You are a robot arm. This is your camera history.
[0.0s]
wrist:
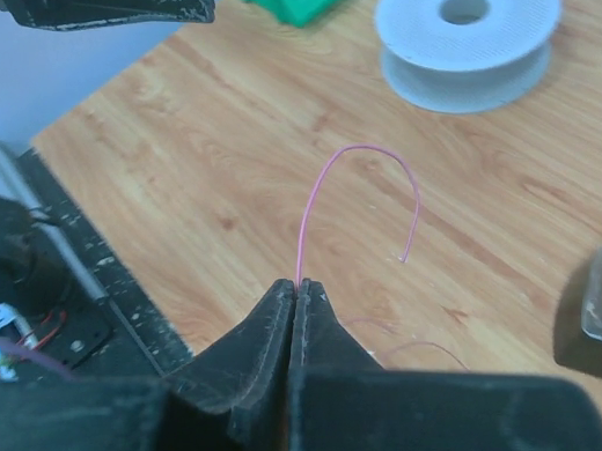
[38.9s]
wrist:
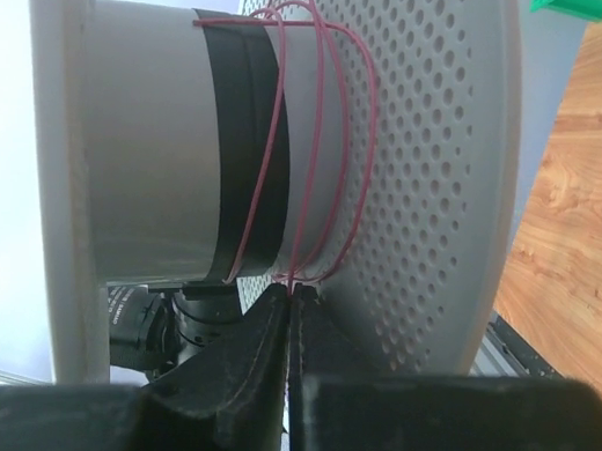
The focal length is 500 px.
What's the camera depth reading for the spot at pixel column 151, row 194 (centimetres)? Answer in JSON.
{"answer_cm": 11.7}
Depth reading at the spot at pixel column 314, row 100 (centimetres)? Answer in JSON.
{"answer_cm": 12.7}
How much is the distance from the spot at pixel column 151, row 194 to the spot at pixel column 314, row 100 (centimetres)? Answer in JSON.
{"answer_cm": 4.7}
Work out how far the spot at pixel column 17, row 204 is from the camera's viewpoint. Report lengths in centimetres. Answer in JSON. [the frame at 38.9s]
{"answer_cm": 72.6}
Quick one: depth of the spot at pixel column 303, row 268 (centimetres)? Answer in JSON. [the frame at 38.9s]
{"answer_cm": 14.5}
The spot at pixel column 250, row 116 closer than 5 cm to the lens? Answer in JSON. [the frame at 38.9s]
{"answer": false}
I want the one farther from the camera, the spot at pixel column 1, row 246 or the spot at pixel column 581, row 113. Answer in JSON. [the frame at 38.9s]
{"answer": "spot at pixel column 1, row 246"}
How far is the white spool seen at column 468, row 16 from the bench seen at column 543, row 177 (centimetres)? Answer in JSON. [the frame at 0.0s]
{"answer_cm": 21.5}
